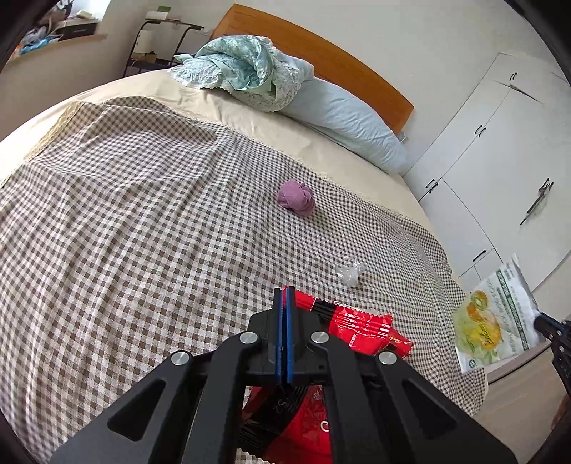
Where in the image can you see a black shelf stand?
(161, 46)

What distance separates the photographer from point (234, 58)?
67.5 centimetres

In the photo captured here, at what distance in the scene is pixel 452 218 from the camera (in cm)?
134.3

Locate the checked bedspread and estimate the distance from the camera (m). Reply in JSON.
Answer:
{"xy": [143, 214], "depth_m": 0.250}

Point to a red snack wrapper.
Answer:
(357,328)

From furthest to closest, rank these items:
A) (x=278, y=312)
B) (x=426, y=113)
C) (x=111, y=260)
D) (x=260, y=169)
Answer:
(x=426, y=113) → (x=260, y=169) → (x=111, y=260) → (x=278, y=312)

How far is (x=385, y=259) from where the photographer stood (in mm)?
534

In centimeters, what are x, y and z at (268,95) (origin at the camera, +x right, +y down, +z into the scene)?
(-6.1, -61.7, 79.3)

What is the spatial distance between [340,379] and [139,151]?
1.411 ft

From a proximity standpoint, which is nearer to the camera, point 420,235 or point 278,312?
point 278,312

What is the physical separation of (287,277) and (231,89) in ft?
2.731

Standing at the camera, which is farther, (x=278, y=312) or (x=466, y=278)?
(x=466, y=278)

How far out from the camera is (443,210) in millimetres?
1451

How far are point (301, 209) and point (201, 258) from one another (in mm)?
244

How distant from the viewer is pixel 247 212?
364 millimetres

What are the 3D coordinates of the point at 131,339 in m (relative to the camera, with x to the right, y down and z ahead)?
(-0.144, 0.096, 0.158)

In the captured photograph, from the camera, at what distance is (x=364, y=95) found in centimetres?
138.6

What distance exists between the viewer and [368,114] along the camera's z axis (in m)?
1.053

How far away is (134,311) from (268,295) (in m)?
0.170

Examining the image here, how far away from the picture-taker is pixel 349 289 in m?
0.395
